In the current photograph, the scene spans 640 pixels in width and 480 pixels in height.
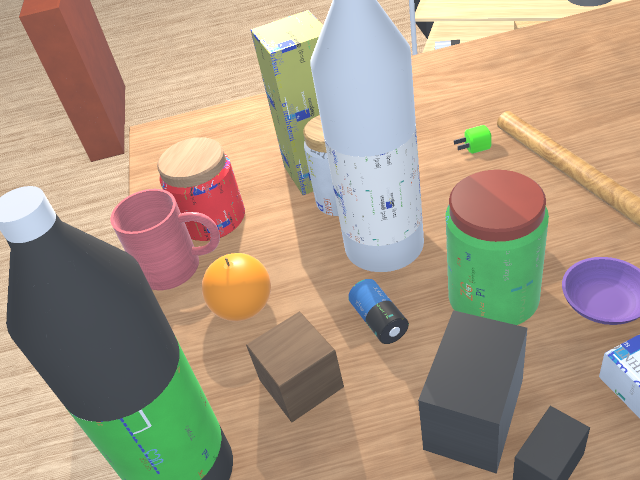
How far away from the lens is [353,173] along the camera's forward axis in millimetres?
624

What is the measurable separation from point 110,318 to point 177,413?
0.11 meters

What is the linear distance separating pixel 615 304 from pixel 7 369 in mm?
1362

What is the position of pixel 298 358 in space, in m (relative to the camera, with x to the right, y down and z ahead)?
(-0.019, 0.102, 0.576)

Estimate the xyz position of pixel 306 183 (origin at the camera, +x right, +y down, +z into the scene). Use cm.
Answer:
(-1.6, -6.9, 81.3)

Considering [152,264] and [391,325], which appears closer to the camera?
[391,325]

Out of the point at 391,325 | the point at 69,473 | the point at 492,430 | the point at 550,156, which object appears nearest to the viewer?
the point at 492,430

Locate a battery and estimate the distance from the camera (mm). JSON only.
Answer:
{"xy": [378, 311], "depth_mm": 633}

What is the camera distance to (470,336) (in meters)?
0.54

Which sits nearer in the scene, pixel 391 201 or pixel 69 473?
pixel 391 201

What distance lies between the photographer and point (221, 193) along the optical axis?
2.460 feet

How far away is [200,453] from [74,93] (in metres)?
1.64

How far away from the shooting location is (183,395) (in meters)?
0.48

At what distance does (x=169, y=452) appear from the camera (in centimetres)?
48.8

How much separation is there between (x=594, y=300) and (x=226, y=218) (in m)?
0.40

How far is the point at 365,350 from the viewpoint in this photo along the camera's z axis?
0.64 metres

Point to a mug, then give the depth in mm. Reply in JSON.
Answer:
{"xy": [163, 241], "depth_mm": 701}

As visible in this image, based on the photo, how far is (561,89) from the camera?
897 mm

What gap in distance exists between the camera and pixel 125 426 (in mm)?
451
